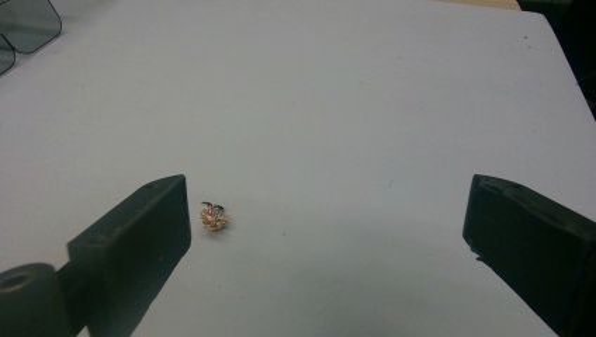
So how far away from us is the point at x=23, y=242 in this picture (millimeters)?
172

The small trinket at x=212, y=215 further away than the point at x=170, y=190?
yes

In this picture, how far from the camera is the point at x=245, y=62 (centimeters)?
27.7

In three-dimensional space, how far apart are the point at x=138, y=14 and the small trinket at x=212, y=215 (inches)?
11.8

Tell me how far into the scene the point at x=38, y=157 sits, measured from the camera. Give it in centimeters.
21.2

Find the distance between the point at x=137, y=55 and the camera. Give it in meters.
0.292

